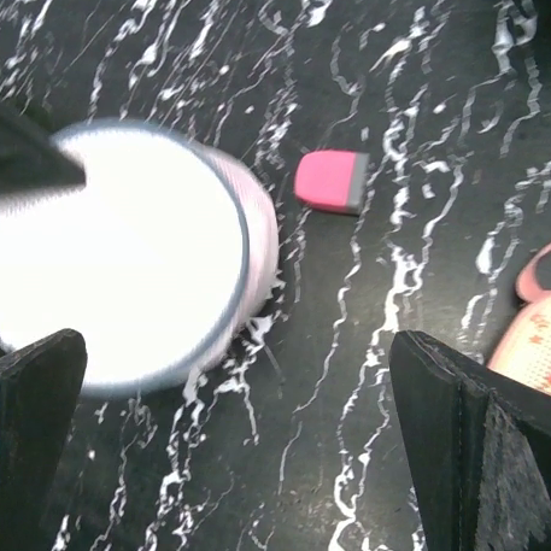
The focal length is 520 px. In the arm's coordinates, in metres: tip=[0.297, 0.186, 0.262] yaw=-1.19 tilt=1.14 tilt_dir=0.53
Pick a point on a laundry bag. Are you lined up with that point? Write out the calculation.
Laundry bag: at (130, 258)
Where the gripper would land, going straight down: (351, 379)
Offset right in the picture ≈ -0.112 m
Offset up in the picture ≈ 0.067 m
Picture right, in the arm's axes = (cos(yaw), sin(yaw)) = (cos(-1.19), sin(-1.19)) = (0.372, -0.928)
Picture up, in the arm's axes = (-sin(yaw), cos(yaw)) = (0.928, 0.372)
Move = offset right × picture right + offset up × picture up = -0.112 × (0.372, -0.928) + 0.067 × (0.928, 0.372) = (0.021, 0.129) m
New position = tip + move = (0.297, 0.186) + (0.021, 0.129) = (0.318, 0.315) m
Distance to move = √(0.021² + 0.129²) = 0.131 m
Lined up (within 0.02 m)? 0.131 ≥ 0.02, so no
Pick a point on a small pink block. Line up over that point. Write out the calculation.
Small pink block: at (333, 170)
Where the gripper would land, going straight down: (351, 379)
Offset right in the picture ≈ -0.003 m
Offset up in the picture ≈ 0.152 m
Picture right, in the arm's axes = (cos(yaw), sin(yaw)) = (cos(-1.19), sin(-1.19)) = (0.372, -0.928)
Picture up, in the arm's axes = (-sin(yaw), cos(yaw)) = (0.928, 0.372)
Move = offset right × picture right + offset up × picture up = -0.003 × (0.372, -0.928) + 0.152 × (0.928, 0.372) = (0.140, 0.059) m
New position = tip + move = (0.297, 0.186) + (0.140, 0.059) = (0.437, 0.245) m
Distance to move = √(0.140² + 0.059²) = 0.152 m
Lined up before the move (within 0.02 m)? 0.152 ≥ 0.02, so no
